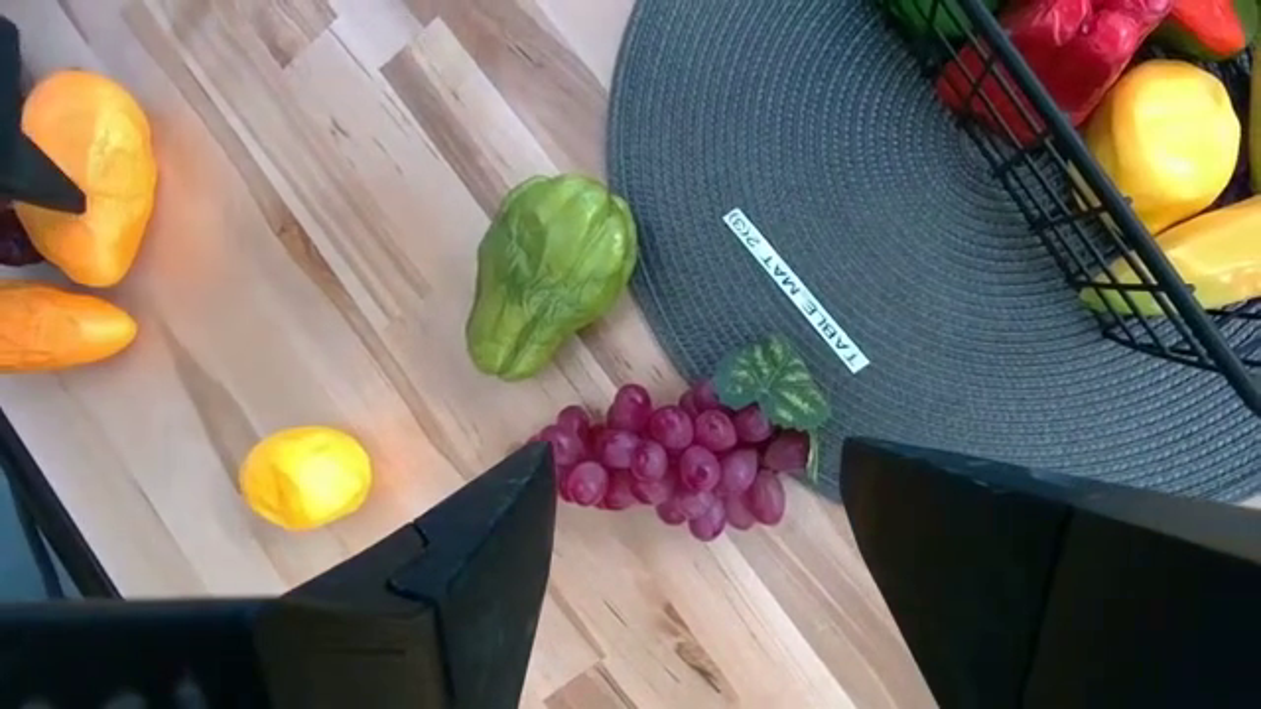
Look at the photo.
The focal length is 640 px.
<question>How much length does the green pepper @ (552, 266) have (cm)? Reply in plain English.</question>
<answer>The length of the green pepper @ (552, 266) is about 10 cm.</answer>
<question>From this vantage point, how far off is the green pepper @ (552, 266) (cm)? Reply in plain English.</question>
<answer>In this image, the depth of the green pepper @ (552, 266) is roughly 27 cm.</answer>
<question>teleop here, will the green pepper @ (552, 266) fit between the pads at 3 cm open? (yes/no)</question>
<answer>no</answer>
